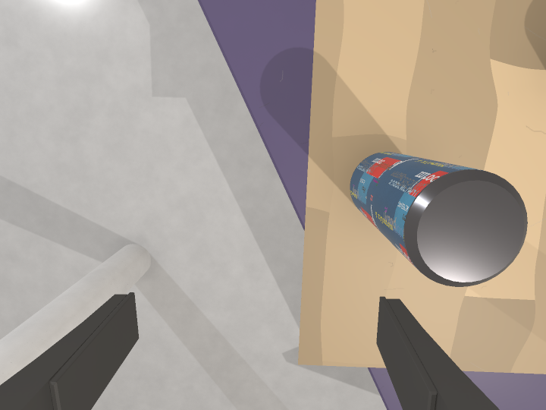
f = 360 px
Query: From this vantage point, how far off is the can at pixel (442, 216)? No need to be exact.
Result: Estimated at 15 cm.
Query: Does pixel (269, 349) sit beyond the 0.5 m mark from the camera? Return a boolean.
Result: True
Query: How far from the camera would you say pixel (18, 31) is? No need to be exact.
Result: Roughly 87 cm.
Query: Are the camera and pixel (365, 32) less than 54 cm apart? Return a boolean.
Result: True
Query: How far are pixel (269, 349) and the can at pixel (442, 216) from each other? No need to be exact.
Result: I'd say 97 cm.
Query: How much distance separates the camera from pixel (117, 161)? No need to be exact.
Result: The camera is 93 cm from pixel (117, 161).
